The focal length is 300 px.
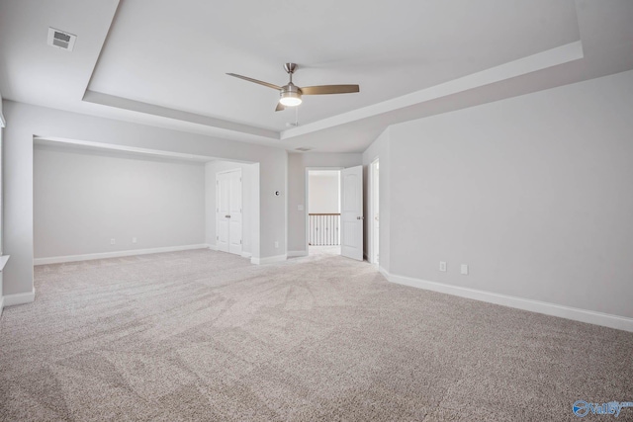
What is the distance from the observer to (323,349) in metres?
2.54

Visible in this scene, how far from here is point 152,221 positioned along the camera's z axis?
25.5 feet

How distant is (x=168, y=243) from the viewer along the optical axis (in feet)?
26.5

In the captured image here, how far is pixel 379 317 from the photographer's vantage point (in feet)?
10.7

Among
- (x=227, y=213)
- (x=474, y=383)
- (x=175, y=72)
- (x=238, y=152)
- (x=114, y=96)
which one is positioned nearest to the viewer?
(x=474, y=383)

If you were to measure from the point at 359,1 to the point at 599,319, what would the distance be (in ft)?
12.5

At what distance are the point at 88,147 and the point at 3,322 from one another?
15.3ft

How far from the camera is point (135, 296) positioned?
4035 millimetres

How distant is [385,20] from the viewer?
235 cm

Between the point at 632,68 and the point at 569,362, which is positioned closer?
the point at 569,362

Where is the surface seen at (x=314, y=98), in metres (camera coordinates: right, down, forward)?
(-0.03, -1.52, 4.00)

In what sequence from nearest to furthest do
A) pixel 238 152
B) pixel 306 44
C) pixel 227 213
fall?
1. pixel 306 44
2. pixel 238 152
3. pixel 227 213

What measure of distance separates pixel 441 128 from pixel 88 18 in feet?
13.2

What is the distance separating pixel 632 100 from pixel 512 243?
1.78m

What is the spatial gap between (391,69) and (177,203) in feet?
23.0

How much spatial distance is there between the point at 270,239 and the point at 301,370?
445cm

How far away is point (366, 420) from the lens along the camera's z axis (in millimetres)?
1696

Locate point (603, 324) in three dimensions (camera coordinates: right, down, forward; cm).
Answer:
(293, 116, 302)

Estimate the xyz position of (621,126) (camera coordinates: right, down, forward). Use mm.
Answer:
(3022, -842, 2939)

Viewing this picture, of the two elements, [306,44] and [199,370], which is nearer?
[199,370]

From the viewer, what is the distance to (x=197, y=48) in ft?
9.09

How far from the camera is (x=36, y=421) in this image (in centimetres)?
170

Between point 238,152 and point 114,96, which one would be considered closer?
point 114,96
